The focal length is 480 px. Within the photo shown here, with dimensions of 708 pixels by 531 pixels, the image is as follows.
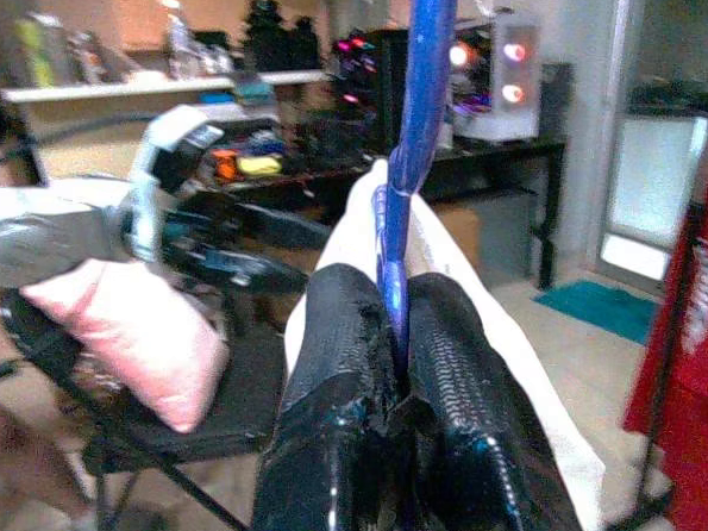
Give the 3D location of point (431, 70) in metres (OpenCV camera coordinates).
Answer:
(0.010, -0.026, 0.063)

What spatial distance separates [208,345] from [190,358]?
71mm

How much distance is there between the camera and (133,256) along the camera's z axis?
0.368 metres

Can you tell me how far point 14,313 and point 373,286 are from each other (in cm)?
89.2

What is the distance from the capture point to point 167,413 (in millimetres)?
915

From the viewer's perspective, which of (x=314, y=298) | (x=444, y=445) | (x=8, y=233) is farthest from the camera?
(x=8, y=233)

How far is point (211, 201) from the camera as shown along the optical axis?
0.347m

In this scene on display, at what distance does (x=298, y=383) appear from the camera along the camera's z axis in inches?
2.62

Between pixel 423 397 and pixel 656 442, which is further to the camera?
pixel 656 442

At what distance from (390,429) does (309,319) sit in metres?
0.024

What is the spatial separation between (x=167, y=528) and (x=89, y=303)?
614 mm

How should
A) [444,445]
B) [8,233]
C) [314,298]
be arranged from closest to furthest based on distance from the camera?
[444,445] → [314,298] → [8,233]

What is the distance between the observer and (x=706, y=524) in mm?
811

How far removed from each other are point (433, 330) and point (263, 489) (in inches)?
1.31

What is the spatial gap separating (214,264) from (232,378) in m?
0.792

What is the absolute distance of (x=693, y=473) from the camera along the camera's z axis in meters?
0.815

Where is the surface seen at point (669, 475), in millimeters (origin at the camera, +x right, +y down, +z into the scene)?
(594, 395, 895)

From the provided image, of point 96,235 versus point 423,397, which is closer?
point 423,397

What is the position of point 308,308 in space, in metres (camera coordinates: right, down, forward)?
(-0.008, 0.008, 0.083)

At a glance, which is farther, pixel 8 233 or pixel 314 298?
pixel 8 233

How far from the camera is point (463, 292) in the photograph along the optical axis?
0.090 meters

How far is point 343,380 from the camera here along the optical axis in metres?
0.063

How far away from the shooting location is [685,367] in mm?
773
